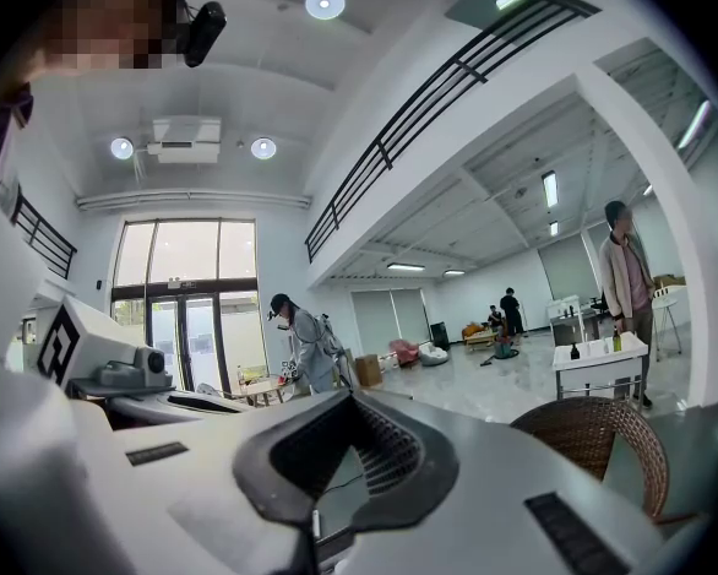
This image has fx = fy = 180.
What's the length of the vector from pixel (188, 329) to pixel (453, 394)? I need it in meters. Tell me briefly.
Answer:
Straight line: 5.0 m.
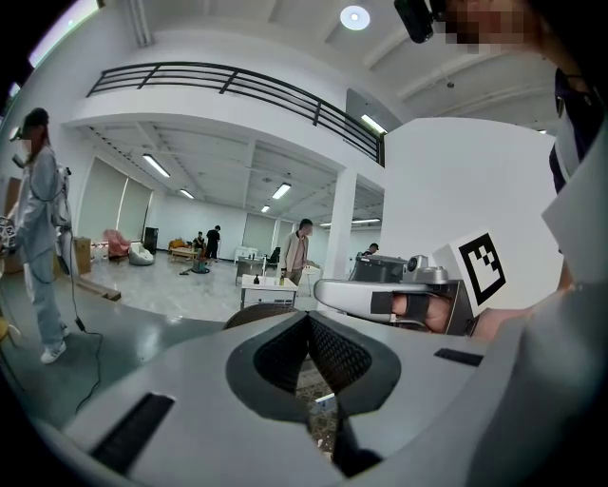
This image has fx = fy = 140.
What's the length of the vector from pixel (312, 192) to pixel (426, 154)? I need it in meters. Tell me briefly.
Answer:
Straight line: 2.7 m.
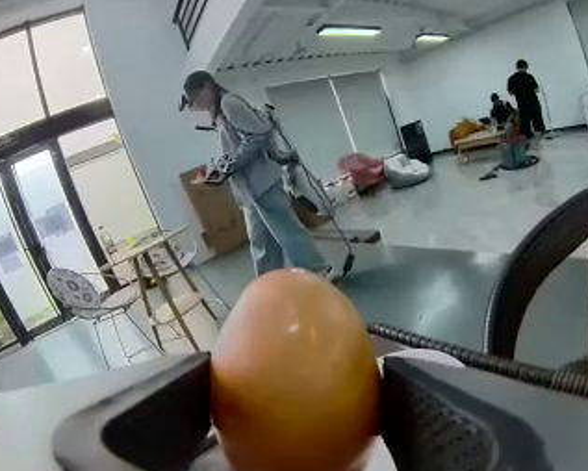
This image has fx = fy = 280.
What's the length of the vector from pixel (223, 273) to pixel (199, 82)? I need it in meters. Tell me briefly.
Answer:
Straight line: 2.0 m.
